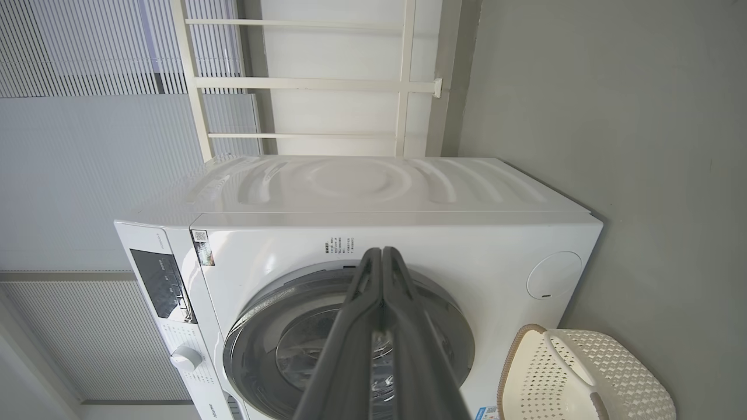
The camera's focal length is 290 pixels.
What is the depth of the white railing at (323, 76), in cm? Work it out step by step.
Physical size ≈ 74.2 cm
Edges: (185, 80), (409, 75)
Size in pixels = sqrt((409 - 185)^2 + (80 - 75)^2) = 224 px
Depth = focal length * physical size / size in pixels = 290 * 74.2 / 224 = 96.1 cm
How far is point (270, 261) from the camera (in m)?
0.415
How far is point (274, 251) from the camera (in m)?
0.411
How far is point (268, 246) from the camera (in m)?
0.408
